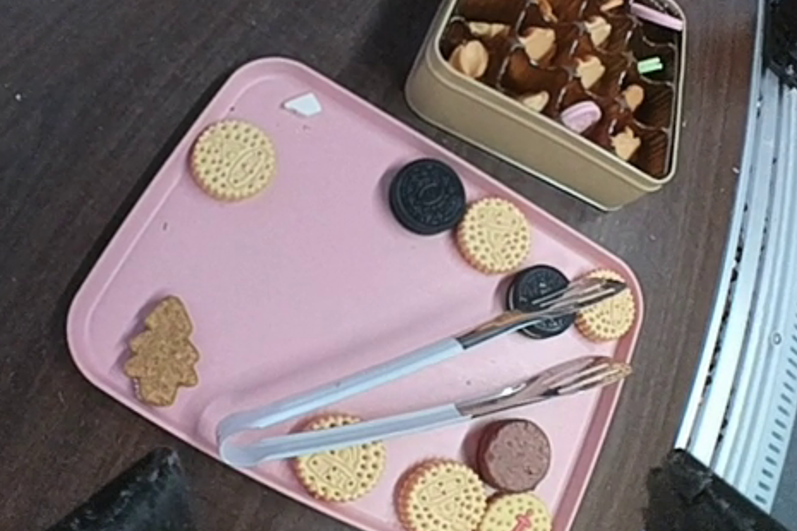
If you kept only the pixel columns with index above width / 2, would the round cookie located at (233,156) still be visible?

no

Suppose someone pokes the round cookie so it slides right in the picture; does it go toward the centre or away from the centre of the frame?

toward the centre

